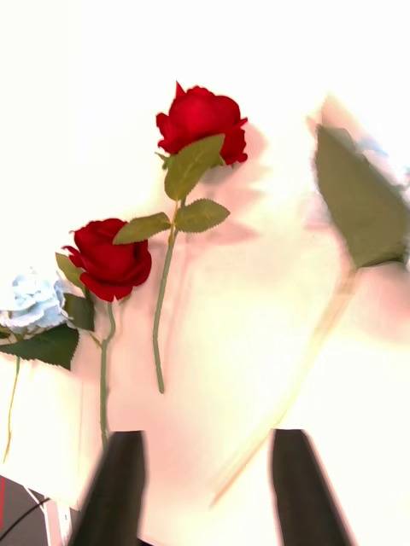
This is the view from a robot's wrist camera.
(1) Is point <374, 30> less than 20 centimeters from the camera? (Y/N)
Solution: N
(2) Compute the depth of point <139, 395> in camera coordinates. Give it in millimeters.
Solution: approx. 383 millimeters
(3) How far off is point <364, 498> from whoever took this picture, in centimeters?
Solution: approx. 28.8 centimeters
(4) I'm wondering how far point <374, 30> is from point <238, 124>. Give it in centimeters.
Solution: approx. 14.3 centimeters
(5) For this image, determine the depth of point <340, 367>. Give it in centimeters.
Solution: approx. 29.7 centimeters
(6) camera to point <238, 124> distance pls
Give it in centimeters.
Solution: approx. 29.3 centimeters
